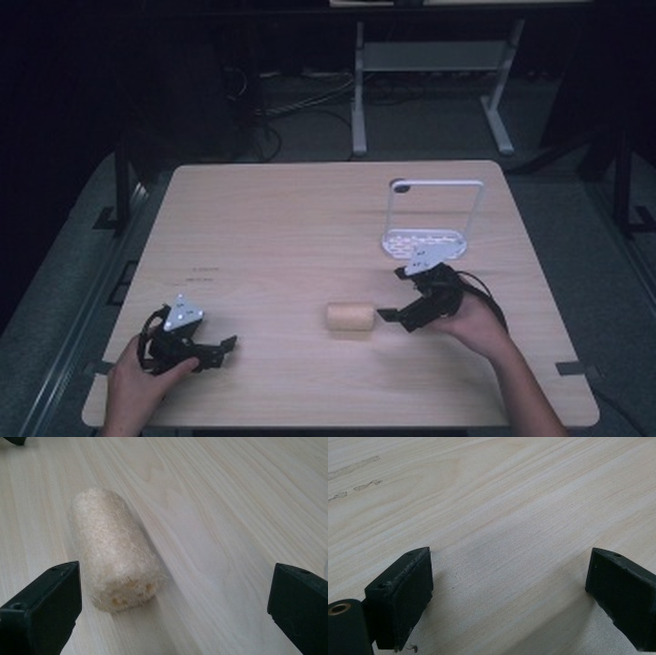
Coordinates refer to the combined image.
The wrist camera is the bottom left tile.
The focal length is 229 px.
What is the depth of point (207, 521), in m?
0.20
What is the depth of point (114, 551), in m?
0.13
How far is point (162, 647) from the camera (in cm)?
15.1
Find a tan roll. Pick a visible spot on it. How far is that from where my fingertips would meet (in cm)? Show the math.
Where the fingertips would meet: at (170, 572), depth ≈ 11.2 cm
Tan roll: at (114, 554), depth ≈ 13.0 cm
Ahead = object depth − fingertip depth = 13.0 − 11.2 = 1.8 cm
Right of the fingertips ≈ -3.0 cm
Down from the fingertips ≈ -0.9 cm
Total distance = √(ahead² + right² + down²) = √(1.8² + (-3.0)² + (-0.9)²) = 3.6 cm
